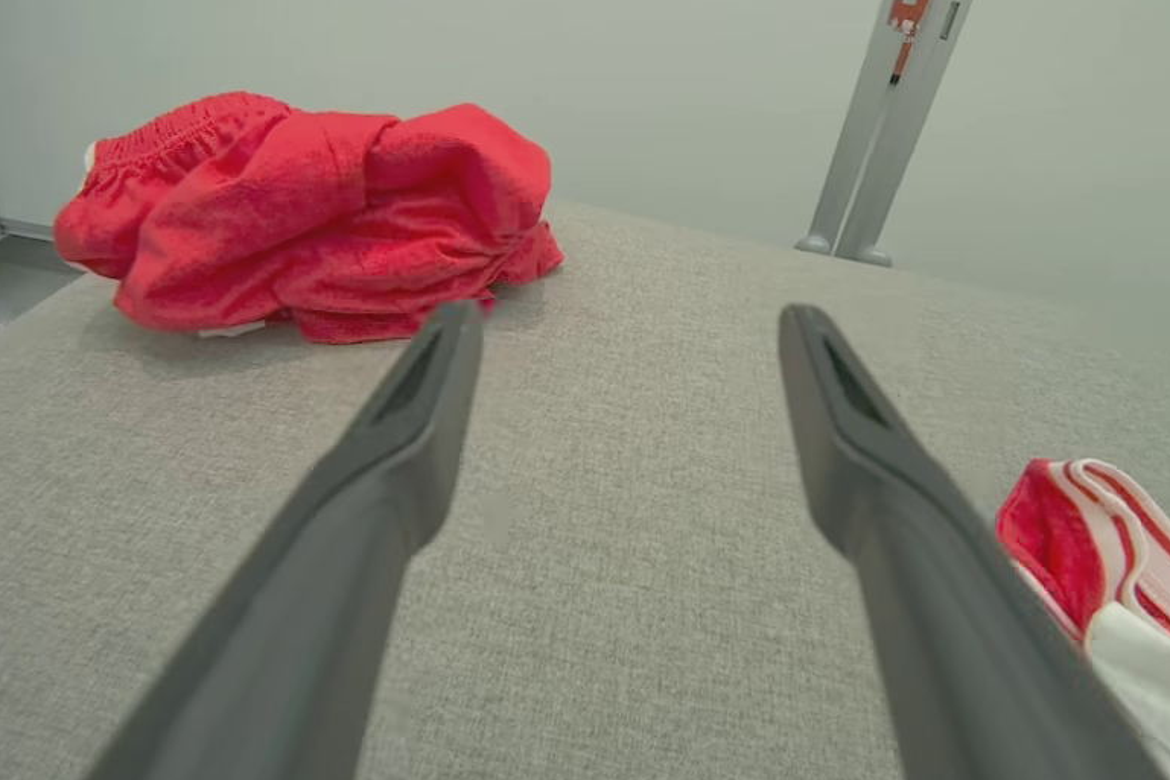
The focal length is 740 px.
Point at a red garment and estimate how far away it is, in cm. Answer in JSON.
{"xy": [263, 210], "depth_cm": 27.5}
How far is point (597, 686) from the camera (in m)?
0.211
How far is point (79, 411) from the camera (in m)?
0.278
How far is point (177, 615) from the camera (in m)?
0.214
